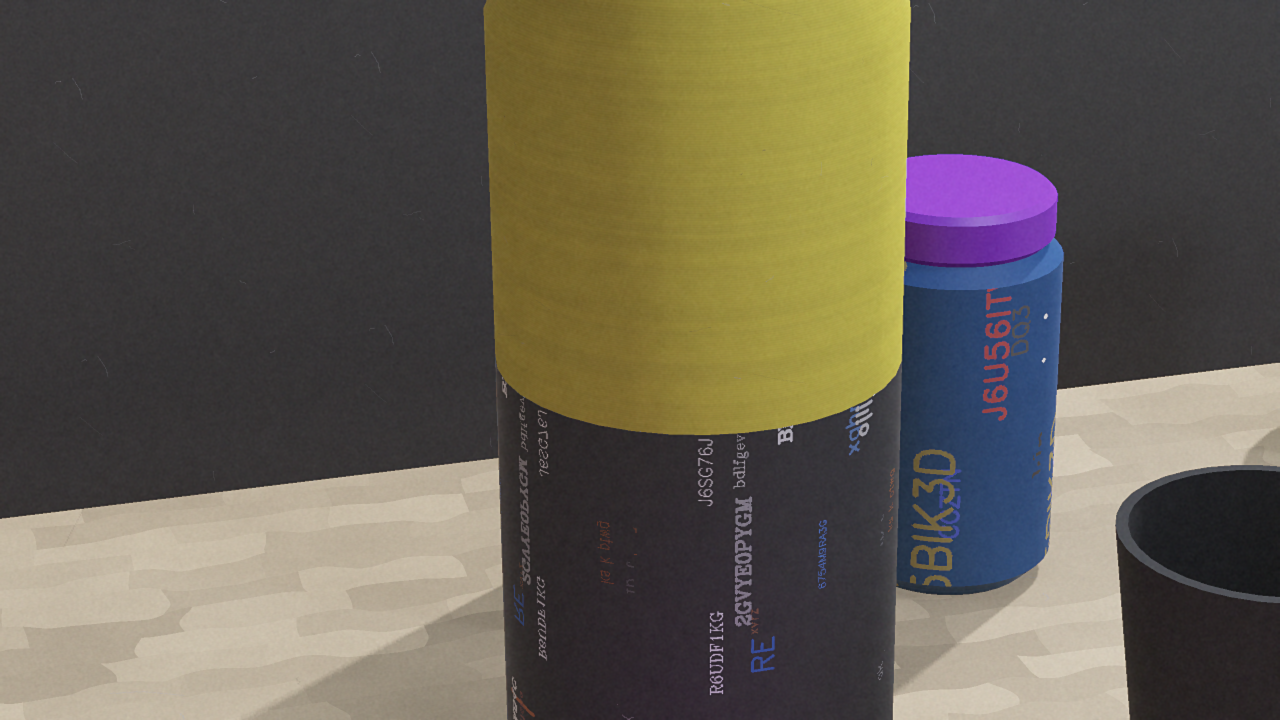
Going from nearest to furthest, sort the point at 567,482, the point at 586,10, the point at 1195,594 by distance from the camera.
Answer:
the point at 586,10 → the point at 567,482 → the point at 1195,594

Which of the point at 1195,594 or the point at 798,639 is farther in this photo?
the point at 1195,594

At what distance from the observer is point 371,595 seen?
33.78 inches

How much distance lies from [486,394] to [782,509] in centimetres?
46.8

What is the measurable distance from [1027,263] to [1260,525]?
13.0 cm

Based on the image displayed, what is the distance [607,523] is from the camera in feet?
1.97

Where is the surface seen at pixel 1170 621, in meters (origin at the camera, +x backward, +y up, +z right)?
(-0.666, -0.060, 0.122)

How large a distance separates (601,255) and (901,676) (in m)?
0.27

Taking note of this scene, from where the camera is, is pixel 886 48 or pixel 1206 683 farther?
pixel 1206 683

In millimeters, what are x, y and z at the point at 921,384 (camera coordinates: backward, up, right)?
(-823, -7, 80)

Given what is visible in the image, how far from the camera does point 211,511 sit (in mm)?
912

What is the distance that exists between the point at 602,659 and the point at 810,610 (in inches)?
1.78

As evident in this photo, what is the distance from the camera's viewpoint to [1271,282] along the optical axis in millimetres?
1126

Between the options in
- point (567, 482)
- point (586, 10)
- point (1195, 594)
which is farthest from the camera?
point (1195, 594)

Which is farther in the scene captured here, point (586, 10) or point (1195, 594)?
point (1195, 594)

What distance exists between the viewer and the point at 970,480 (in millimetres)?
833

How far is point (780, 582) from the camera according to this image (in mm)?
604

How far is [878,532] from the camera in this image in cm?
62.0

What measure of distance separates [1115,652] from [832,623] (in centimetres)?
22.7

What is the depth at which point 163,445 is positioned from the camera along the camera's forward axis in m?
1.03

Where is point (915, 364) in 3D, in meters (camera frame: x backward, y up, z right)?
(-0.821, -0.001, 0.078)

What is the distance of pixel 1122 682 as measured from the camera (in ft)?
2.64

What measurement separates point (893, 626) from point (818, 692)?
3.3 centimetres
